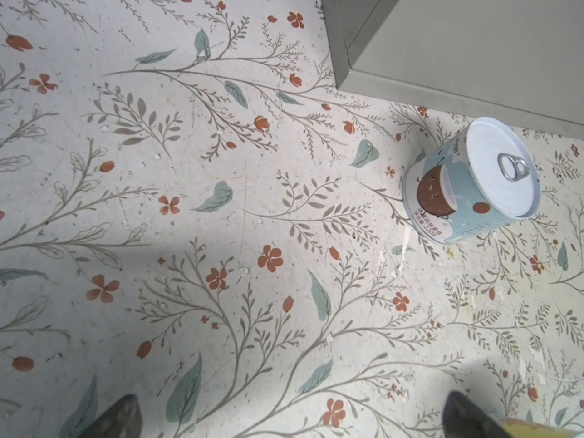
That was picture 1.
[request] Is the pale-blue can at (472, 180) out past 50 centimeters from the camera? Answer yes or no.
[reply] No
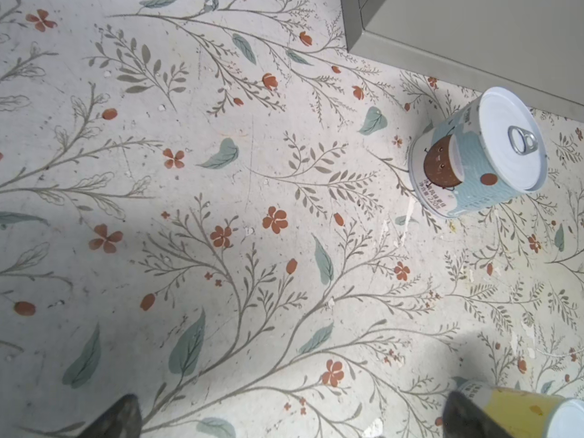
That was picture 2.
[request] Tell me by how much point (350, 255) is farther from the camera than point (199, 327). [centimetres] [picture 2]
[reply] 5.1
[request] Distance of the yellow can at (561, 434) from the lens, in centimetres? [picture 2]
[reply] 17.0
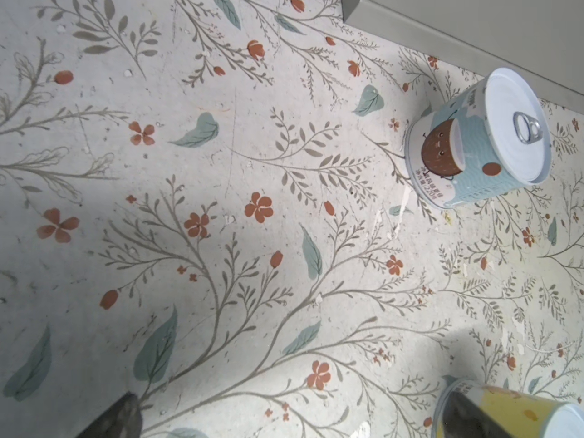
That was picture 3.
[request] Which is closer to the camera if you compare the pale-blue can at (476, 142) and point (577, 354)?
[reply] pale-blue can at (476, 142)
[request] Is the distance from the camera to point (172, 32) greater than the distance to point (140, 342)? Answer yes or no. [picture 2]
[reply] Yes
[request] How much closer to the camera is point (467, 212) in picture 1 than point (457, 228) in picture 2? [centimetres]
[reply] 4.7
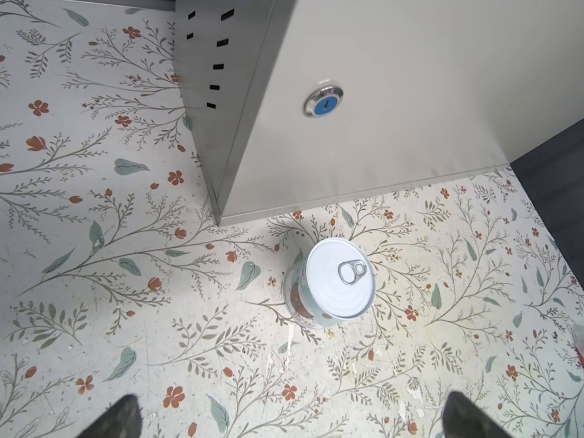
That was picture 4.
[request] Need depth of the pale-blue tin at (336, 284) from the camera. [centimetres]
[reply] 28.4
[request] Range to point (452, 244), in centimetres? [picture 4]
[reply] 44.8
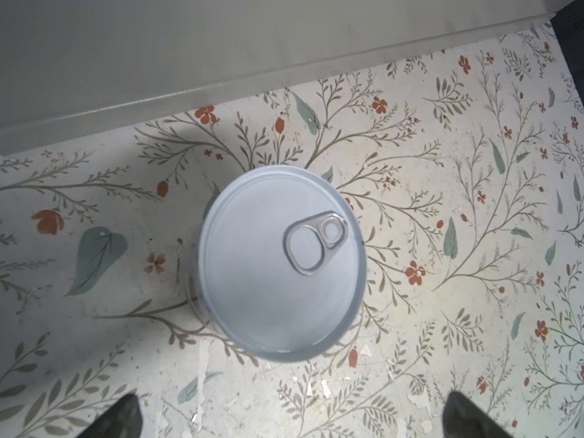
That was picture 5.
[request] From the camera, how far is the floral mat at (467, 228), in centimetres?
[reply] 26.7
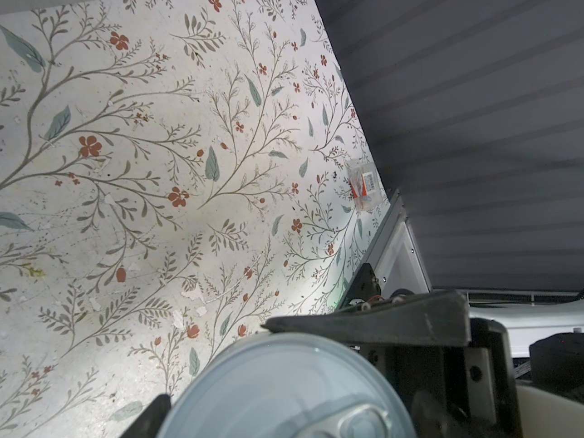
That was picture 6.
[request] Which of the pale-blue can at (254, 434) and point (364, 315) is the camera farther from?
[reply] point (364, 315)
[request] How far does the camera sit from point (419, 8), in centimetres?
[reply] 47.7
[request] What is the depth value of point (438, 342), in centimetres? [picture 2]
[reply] 22.5
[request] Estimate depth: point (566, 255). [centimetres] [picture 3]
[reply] 32.6
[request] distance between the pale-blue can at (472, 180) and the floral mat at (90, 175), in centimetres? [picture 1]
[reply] 23.3
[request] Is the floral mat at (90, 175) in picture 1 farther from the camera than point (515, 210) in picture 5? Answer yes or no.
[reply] No
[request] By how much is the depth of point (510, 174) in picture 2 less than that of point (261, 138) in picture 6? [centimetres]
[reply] 15.9
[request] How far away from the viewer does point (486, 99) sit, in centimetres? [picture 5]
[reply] 31.3
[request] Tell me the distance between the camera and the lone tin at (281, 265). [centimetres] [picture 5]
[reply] 12.5
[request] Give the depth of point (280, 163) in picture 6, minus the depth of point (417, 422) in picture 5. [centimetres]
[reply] 18.0
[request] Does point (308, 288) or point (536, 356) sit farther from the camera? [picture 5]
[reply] point (536, 356)
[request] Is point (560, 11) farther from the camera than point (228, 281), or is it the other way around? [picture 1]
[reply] point (560, 11)
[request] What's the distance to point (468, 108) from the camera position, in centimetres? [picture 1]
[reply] 32.0
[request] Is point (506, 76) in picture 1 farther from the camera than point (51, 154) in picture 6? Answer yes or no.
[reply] Yes
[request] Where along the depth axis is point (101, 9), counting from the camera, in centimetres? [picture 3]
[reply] 15.7
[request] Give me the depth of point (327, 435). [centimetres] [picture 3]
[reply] 16.6
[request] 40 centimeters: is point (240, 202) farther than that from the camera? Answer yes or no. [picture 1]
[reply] No
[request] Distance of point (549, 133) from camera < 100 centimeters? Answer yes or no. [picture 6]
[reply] Yes
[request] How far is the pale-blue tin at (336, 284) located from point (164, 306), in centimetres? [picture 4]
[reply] 16.0
